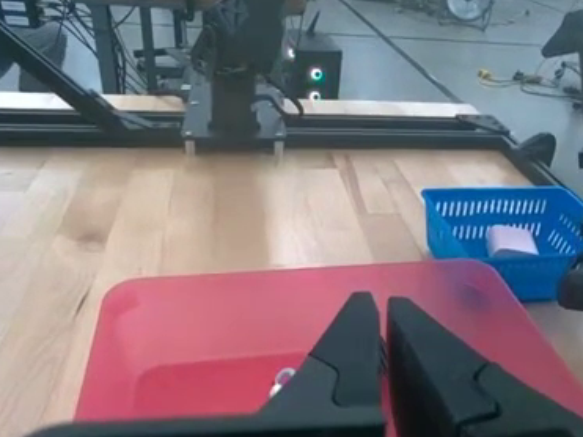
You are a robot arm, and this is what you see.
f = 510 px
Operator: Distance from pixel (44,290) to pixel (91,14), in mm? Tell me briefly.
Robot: Pixel (44,290) lies at a distance from pixel (91,14) of about 1668 mm.
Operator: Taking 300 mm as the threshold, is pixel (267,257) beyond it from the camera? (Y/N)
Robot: Y.
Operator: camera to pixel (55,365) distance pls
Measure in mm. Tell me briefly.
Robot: From the lens, pixel (55,365) is about 351 mm away.
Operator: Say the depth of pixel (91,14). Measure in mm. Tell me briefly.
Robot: The camera is separated from pixel (91,14) by 1834 mm.
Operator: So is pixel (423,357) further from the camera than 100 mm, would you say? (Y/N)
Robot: N.
